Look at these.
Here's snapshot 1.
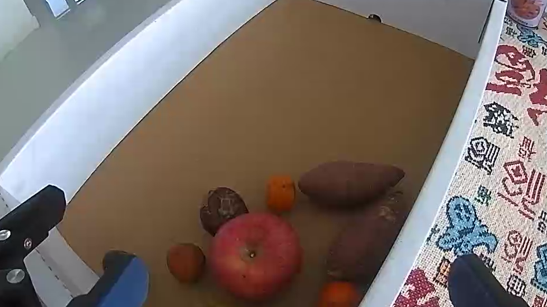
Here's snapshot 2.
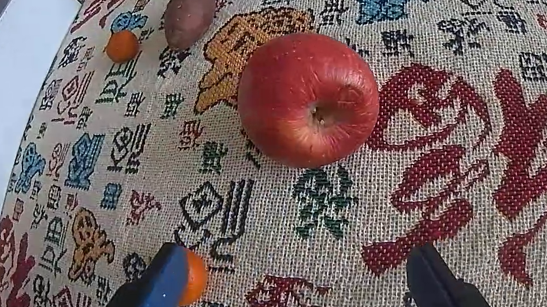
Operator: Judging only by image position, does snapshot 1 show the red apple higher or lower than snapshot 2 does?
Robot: Lower.
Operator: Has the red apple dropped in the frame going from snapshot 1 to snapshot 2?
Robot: No.
